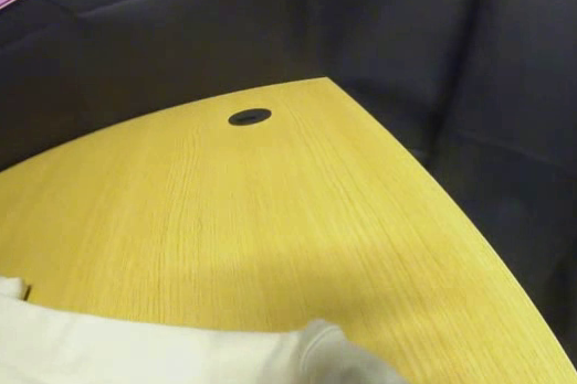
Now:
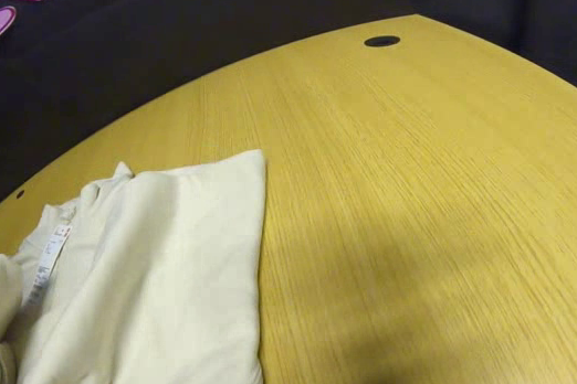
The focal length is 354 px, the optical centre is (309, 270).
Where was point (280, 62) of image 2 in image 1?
[137, 133]
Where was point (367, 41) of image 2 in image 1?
[235, 115]
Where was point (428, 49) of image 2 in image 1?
[288, 130]
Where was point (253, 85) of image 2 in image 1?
[92, 163]
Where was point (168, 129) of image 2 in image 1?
[10, 204]
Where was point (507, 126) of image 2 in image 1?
[289, 280]
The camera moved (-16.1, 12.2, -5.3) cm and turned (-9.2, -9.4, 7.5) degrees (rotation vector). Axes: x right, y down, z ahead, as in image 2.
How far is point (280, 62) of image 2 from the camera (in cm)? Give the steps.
In image 1: (137, 133)
Lens distortion: too large to triangulate
Depth ≈ 48.2 cm
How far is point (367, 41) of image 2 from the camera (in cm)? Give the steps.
In image 1: (235, 115)
Lens distortion: too large to triangulate
Depth ≈ 45.1 cm
